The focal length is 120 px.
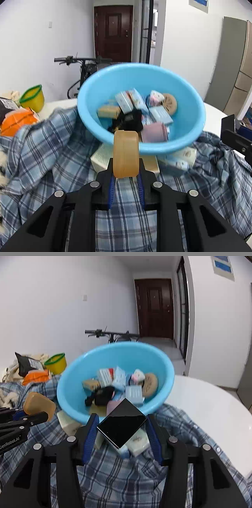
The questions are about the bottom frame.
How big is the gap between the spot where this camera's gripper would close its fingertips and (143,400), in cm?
20.1

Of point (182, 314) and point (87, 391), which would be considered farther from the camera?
point (182, 314)

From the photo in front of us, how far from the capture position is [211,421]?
0.277 meters

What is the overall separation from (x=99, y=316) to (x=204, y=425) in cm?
169.8

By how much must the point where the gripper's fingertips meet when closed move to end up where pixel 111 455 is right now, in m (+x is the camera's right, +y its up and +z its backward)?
(-0.027, -0.126, -0.103)

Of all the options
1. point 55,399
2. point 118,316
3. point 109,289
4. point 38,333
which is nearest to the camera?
point 55,399

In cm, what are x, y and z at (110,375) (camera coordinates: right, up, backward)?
(-4.8, 2.0, -36.8)

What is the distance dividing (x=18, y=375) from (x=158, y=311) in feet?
13.250

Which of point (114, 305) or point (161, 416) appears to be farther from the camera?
point (114, 305)

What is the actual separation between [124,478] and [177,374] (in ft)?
6.379

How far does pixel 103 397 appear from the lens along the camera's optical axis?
314mm

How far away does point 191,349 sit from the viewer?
135.5 cm

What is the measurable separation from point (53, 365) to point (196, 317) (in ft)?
4.887

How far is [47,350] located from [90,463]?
93.2 cm

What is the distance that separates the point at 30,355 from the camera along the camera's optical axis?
0.611 m

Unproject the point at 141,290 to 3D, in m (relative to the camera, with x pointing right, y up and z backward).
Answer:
(0.546, 2.991, -3.045)

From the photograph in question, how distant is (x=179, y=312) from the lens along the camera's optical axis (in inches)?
97.20

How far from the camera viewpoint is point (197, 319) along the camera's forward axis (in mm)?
1075

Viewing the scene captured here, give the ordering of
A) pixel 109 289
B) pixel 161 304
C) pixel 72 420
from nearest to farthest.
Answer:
pixel 72 420
pixel 109 289
pixel 161 304

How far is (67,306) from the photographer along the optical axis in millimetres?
891

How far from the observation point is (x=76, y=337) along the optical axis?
3.702ft

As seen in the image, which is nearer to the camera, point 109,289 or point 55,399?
point 55,399

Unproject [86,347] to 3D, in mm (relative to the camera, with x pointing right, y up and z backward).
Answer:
(-470, 408, -1326)

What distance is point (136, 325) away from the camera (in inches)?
137.02

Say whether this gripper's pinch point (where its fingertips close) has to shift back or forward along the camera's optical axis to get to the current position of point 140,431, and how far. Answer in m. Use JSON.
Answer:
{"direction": "forward", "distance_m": 0.127}

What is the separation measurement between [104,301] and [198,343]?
4.808 ft

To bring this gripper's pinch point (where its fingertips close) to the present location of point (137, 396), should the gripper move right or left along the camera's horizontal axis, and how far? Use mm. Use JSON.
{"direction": "right", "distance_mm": 35}
